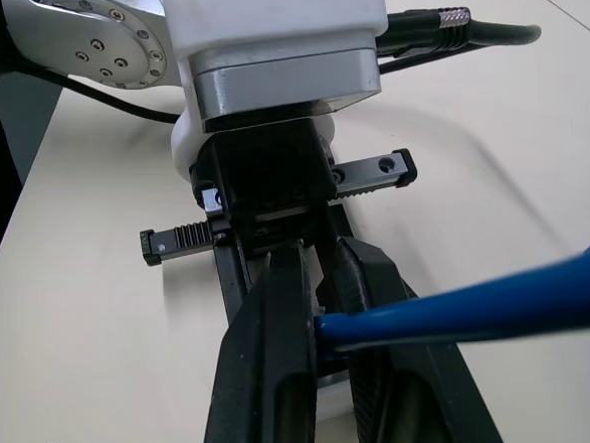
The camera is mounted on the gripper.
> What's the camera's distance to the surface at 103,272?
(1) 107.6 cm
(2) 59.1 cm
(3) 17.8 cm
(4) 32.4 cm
3
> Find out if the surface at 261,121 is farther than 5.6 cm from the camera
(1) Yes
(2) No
1
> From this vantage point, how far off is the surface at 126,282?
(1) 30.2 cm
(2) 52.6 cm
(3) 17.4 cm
3
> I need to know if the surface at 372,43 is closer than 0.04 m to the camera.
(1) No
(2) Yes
1
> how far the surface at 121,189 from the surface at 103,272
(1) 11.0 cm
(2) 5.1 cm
2
